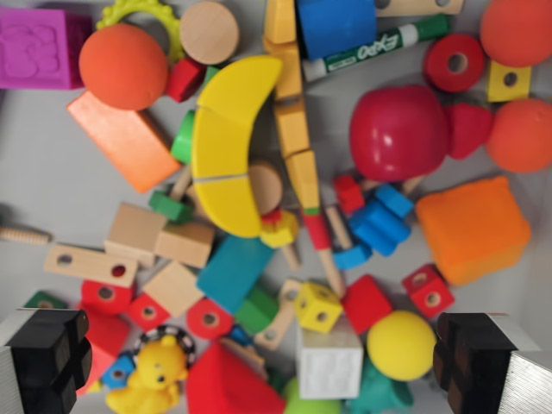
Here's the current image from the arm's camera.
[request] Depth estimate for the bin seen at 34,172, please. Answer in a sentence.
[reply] Looking through the camera, the bin seen at 34,172 is about 0.388 metres away.
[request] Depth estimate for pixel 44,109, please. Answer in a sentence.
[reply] Looking through the camera, pixel 44,109 is about 0.371 metres away.
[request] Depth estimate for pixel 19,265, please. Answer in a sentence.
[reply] Looking through the camera, pixel 19,265 is about 0.415 metres away.
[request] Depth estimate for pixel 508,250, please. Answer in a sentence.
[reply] Looking through the camera, pixel 508,250 is about 0.387 metres away.
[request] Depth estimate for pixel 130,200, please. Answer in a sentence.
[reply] Looking through the camera, pixel 130,200 is about 0.401 metres away.
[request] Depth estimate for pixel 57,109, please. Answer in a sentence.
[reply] Looking through the camera, pixel 57,109 is about 0.371 metres away.
